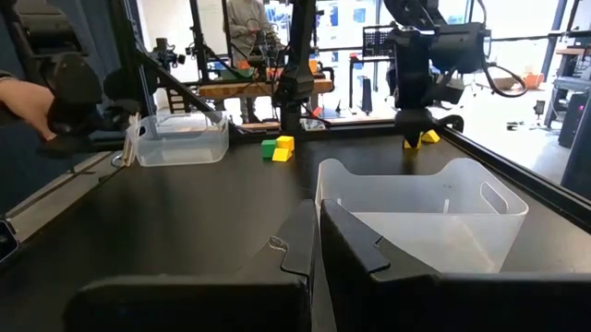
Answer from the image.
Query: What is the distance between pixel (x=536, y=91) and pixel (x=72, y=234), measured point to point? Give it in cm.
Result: 474.2 centimeters.
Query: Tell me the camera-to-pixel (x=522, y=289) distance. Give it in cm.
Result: 3.4 centimeters.
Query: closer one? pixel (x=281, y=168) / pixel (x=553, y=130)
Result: Pixel (x=281, y=168).
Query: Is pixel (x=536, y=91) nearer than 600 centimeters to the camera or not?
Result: Yes.
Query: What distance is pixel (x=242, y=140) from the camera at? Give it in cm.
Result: 76.9 centimeters.
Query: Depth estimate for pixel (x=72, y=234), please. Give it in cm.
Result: 42.2 centimeters.
